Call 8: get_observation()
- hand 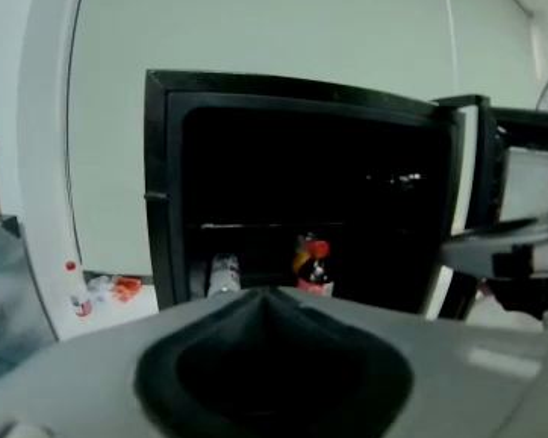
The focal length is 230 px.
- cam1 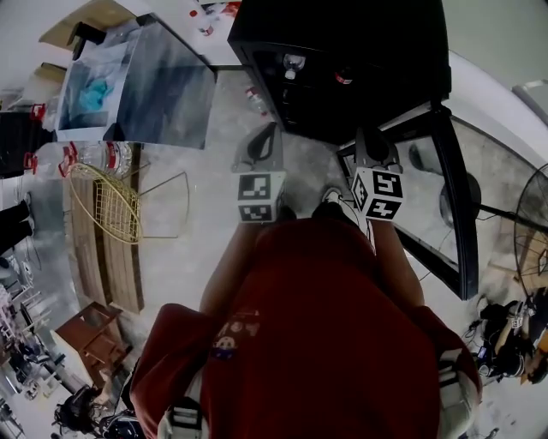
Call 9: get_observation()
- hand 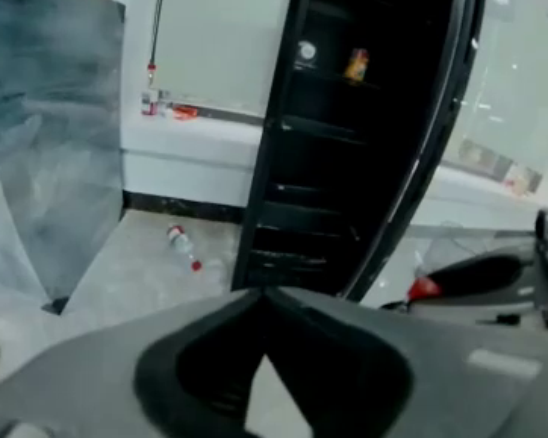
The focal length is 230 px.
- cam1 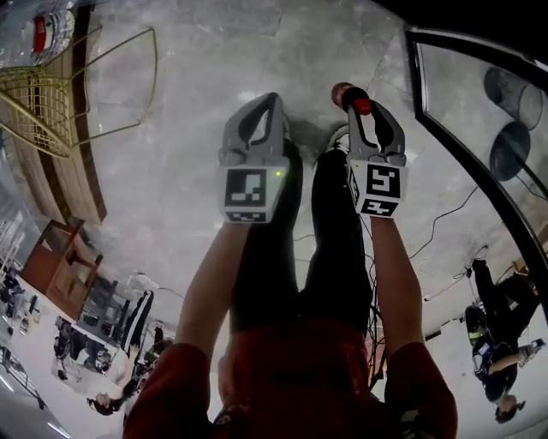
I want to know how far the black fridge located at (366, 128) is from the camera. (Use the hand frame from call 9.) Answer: Depth: 68.0 cm.
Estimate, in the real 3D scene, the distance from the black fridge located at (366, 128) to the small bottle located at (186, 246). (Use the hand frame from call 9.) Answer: ~73.3 cm
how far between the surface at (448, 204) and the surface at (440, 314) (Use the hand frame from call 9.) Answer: Straight line: 129.2 cm.
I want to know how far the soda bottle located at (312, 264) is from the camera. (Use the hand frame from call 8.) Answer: Roughly 38.8 cm.
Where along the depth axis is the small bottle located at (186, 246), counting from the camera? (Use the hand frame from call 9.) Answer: 77.9 cm or so.
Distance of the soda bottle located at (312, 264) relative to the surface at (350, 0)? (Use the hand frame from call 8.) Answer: It comes to 98.2 cm.
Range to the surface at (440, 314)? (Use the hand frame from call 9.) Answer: Depth: 15.1 cm.
